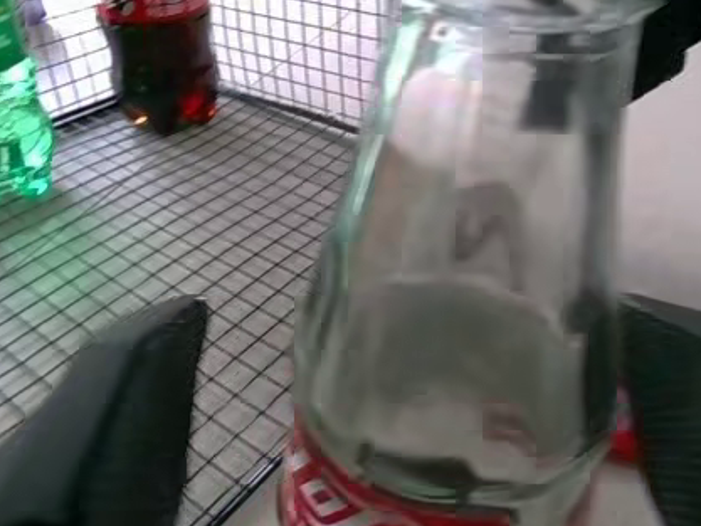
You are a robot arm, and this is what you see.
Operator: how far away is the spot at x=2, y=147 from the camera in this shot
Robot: approx. 0.293 m
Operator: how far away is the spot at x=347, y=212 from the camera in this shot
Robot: approx. 0.089 m
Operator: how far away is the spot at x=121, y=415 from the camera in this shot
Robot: approx. 0.069 m
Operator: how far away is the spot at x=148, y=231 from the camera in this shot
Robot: approx. 0.305 m
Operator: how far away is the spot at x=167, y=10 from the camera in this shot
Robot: approx. 0.336 m
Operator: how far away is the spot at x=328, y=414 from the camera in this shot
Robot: approx. 0.094 m
